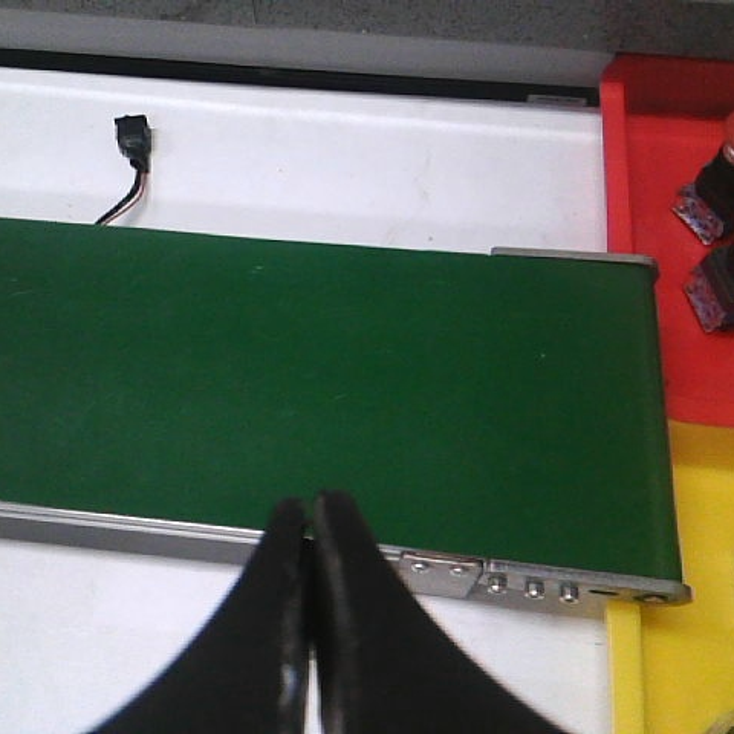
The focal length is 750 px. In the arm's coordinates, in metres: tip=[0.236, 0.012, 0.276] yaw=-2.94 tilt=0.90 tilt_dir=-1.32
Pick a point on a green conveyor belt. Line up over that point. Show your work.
Green conveyor belt: pixel (172, 375)
Where the gripper would land: (362, 701)
Error right in the image ≈ -0.082 m
Error up in the image ≈ 0.138 m
Image right, in the arm's axes = (cos(yaw), sin(yaw)) = (cos(-2.94), sin(-2.94)) = (-0.980, -0.200)
Image up, in the arm's axes = (-sin(yaw), cos(yaw)) = (0.200, -0.980)
Move = error right × image right + error up × image up = -0.082 × (-0.980, -0.200) + 0.138 × (0.200, -0.980) = (0.108, -0.119) m
Target = tip + move = (0.236, 0.012) + (0.108, -0.119) = (0.344, -0.107) m
Length of the move = √(0.108² + (-0.119)²) = 0.161 m
Lined up before moving (within 0.02 m)? 0.161 ≥ 0.02, so no
